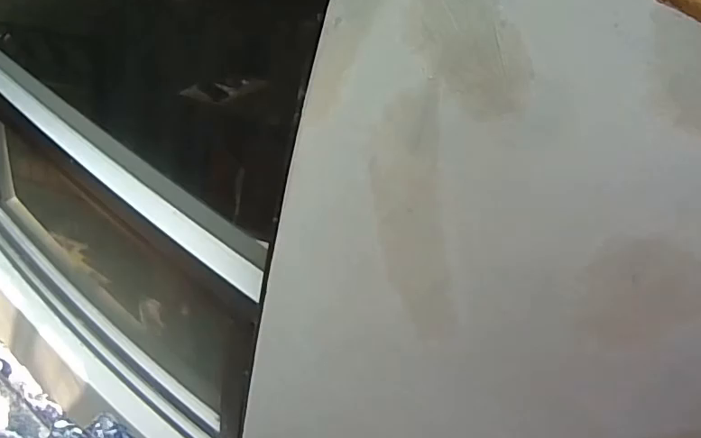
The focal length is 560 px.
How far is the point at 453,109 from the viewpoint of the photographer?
0.32 m

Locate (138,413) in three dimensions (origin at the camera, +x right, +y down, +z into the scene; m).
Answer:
(-0.413, 0.365, 0.965)

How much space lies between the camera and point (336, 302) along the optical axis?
457 mm

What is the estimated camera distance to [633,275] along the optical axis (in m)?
0.30

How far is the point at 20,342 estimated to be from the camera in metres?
1.19

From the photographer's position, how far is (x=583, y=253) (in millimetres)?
311

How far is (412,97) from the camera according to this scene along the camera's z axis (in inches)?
13.08

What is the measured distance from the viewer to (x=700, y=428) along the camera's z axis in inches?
12.04

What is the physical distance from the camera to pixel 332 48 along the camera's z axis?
35.2cm

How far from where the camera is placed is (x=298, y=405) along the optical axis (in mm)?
573
